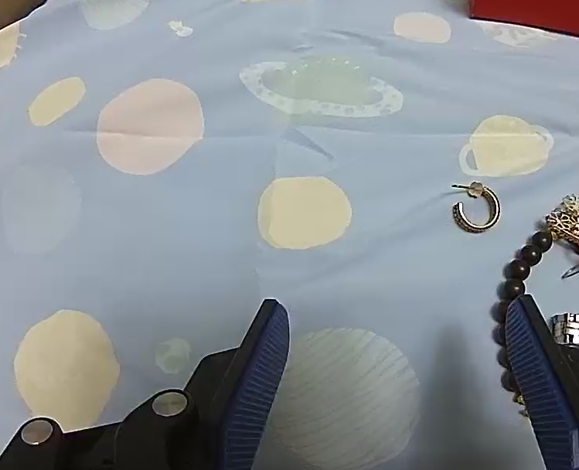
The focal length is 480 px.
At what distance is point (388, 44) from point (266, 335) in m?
0.165

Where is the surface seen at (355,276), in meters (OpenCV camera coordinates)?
(0.022, 0.014, 0.162)

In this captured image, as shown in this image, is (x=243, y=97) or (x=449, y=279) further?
(x=243, y=97)

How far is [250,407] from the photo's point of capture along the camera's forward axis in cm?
9.5

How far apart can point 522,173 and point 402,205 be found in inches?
2.05

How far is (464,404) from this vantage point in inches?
5.39

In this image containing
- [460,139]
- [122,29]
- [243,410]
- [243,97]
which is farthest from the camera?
[122,29]

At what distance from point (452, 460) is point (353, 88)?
0.155 metres

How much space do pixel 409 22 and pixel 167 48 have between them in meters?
0.127

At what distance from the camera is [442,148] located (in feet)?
0.601

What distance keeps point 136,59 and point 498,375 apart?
0.219m

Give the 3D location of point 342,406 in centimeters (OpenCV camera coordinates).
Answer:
(1.4, 5.3, 14.2)

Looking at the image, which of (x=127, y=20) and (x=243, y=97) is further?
(x=127, y=20)

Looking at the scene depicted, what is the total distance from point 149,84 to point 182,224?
82 mm

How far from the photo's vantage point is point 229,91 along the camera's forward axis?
210mm

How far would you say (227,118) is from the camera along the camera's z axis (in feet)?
0.664

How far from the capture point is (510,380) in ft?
0.446

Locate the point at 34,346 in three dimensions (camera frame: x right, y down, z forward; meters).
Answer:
(-0.100, 0.044, 0.163)

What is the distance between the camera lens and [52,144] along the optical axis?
0.209m

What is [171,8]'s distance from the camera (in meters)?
0.247

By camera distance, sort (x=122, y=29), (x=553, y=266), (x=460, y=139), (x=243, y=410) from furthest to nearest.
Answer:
(x=122, y=29) → (x=460, y=139) → (x=553, y=266) → (x=243, y=410)

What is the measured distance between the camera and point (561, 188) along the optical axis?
0.168 metres

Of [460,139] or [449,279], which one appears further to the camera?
[460,139]
